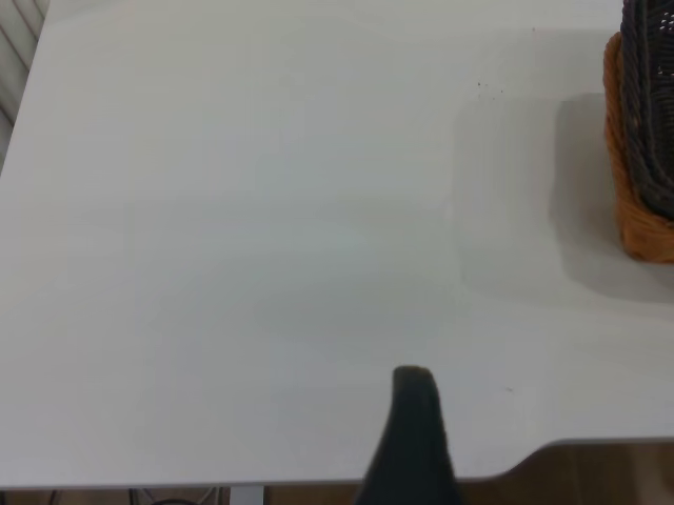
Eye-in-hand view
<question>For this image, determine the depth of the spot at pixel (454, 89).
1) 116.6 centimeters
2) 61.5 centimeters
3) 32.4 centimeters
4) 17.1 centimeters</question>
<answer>2)</answer>
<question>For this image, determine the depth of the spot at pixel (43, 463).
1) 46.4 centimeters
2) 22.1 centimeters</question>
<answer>1)</answer>
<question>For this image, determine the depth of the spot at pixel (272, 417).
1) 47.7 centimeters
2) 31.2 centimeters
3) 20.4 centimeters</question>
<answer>1)</answer>
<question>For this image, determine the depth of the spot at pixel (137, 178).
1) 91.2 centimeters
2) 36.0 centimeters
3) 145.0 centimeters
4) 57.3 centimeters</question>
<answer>4)</answer>
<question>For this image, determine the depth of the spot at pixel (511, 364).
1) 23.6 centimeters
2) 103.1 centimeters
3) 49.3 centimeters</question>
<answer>3)</answer>
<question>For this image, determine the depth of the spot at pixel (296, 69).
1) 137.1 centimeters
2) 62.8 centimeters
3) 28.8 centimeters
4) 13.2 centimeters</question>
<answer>2)</answer>
